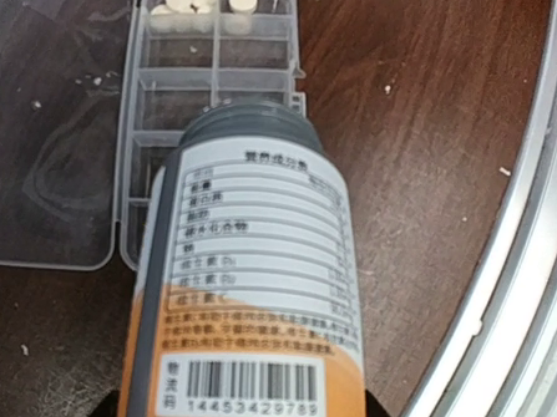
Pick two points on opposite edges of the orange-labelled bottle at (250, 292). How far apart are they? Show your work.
Real span ≈ 4.4 cm
Endpoints: (135, 292), (358, 292)
Span in the image = 358 - 135 = 223 px
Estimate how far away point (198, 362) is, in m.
0.063
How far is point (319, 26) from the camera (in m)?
0.176
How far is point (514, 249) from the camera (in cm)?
16.2
